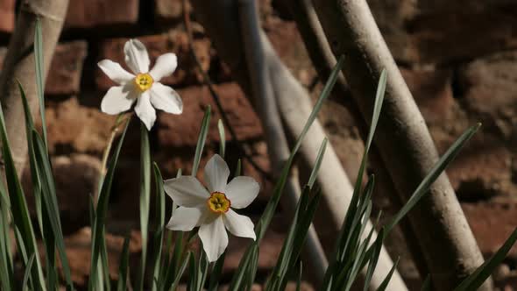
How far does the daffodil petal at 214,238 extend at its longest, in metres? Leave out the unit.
0.027

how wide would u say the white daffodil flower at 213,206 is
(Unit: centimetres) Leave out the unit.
6.0

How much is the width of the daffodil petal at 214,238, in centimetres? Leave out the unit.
1.8

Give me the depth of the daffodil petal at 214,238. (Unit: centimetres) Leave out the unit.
69.8

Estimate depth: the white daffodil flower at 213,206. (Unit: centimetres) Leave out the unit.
70.0

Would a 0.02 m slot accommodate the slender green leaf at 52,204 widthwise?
Yep

